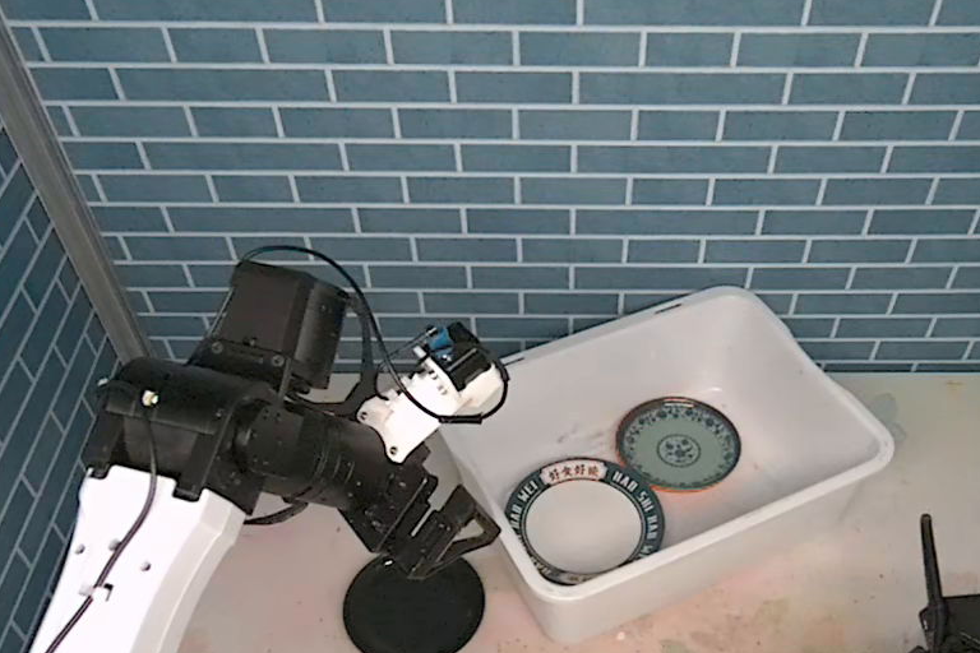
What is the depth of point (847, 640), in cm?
99.7
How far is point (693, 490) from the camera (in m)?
1.10
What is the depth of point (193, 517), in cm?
44.1
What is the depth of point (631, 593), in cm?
86.4
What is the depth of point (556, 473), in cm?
110.2
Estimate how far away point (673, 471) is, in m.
1.13
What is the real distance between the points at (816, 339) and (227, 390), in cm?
91.2
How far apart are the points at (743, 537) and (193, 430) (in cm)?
58.2
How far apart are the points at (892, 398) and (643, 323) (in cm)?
37.3
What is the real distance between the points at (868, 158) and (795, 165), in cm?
8.0
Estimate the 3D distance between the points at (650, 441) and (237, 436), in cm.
74.7
